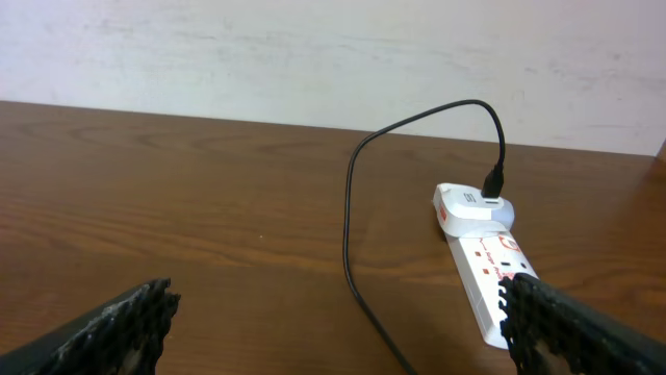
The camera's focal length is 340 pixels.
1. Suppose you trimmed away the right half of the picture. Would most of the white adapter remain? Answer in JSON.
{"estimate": "no"}
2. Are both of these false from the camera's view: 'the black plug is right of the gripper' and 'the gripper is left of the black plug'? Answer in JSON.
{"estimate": "no"}
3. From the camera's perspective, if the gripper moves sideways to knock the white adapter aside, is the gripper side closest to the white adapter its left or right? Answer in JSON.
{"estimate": "right"}
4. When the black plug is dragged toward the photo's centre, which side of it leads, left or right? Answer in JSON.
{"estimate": "left"}
